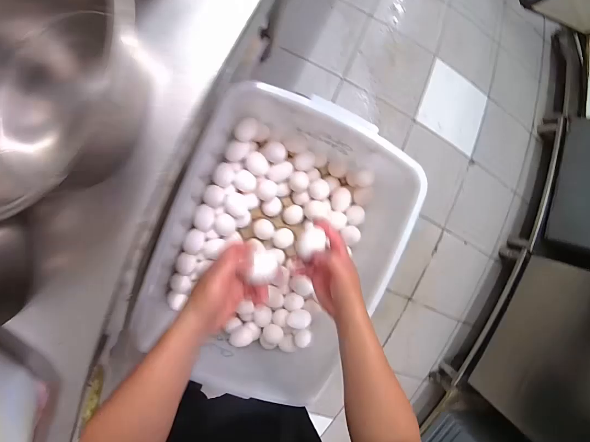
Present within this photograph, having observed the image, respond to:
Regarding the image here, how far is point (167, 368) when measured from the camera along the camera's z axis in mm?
334

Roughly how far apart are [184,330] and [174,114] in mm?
244

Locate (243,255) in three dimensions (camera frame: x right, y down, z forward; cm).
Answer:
(-6.9, 4.6, 44.5)

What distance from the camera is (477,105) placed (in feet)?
4.119

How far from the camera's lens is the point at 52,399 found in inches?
10.27

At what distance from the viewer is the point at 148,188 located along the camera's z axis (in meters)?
0.255

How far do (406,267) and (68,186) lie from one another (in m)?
1.247

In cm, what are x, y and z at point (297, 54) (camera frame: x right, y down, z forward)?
(2.0, -58.0, 108.0)

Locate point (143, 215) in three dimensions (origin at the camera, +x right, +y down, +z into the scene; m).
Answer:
(-0.126, -0.004, 0.261)

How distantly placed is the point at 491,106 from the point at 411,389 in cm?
134.8

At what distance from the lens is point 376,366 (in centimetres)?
43.5

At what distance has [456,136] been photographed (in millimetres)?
1231

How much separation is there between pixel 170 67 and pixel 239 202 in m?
0.423

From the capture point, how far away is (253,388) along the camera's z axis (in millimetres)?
562

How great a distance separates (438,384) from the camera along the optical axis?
140.7 centimetres

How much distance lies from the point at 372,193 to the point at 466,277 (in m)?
0.952

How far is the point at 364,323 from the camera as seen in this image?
46.4 cm
